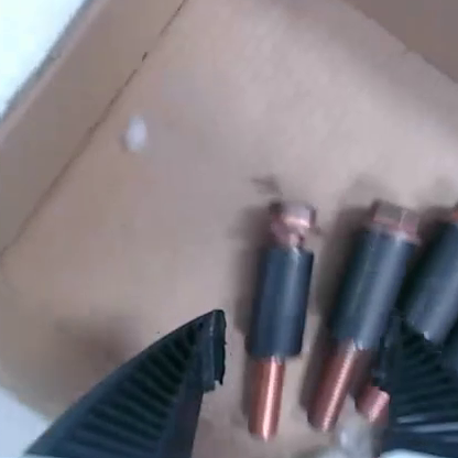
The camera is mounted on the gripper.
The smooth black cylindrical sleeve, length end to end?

0.036 m, roughly.

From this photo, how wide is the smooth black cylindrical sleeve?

Roughly 0.018 m.

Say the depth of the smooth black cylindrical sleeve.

It's about 0.163 m away.

